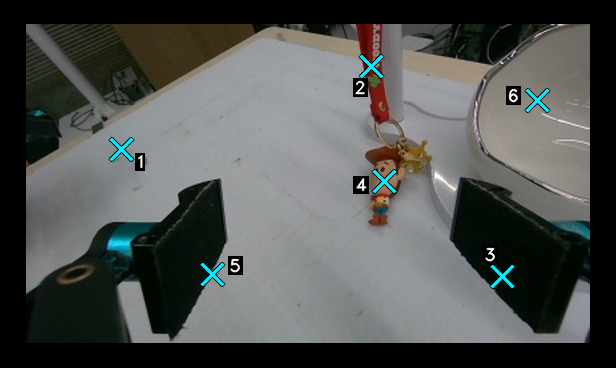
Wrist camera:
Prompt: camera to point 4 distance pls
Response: 9.5 inches

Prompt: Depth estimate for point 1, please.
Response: 17.2 inches

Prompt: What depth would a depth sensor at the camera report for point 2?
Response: 8.7 inches

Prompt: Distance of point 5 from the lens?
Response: 9.7 inches

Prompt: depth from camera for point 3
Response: 3.1 inches

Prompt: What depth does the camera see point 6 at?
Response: 8.2 inches

